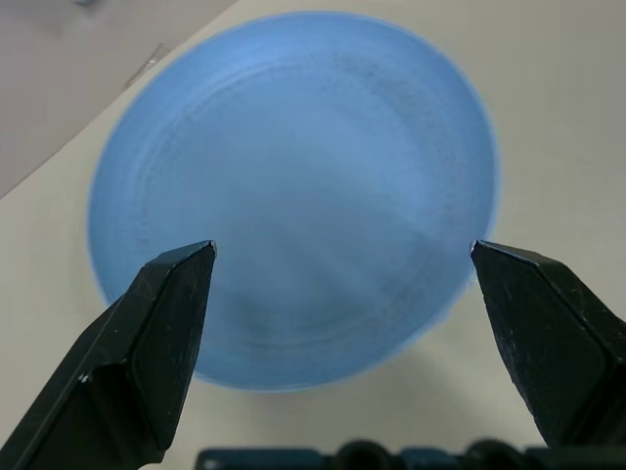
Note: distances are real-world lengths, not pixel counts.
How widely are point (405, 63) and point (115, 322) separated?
192mm

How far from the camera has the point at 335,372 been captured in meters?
0.164

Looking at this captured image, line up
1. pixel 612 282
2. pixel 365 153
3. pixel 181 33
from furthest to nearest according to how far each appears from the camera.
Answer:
pixel 181 33 → pixel 365 153 → pixel 612 282

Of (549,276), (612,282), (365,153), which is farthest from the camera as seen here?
(365,153)

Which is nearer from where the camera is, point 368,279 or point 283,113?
point 368,279

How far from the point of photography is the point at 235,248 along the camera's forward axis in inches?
7.86

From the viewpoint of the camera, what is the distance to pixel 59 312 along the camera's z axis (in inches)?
8.29

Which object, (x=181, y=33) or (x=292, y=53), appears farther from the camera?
(x=181, y=33)

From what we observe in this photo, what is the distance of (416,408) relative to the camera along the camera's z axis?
6.06 inches

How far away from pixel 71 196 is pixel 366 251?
18.9cm

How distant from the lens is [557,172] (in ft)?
0.592

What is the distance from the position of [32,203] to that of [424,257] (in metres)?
0.244

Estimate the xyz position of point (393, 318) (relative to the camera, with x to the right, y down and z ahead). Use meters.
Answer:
(0.035, 0.035, 0.168)

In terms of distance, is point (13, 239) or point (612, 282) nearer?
point (612, 282)

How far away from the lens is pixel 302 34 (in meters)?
0.217

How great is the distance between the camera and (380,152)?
0.199 meters

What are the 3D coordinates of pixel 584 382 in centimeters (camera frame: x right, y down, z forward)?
(4.6, 2.5, 6.5)

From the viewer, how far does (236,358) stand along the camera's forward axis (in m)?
0.170

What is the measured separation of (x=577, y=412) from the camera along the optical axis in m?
0.067

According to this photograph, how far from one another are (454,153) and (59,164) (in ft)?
0.807

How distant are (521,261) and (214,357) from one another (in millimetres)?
134

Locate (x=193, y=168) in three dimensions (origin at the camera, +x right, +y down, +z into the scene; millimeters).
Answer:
(-70, -40, 223)

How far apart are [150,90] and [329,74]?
0.104m
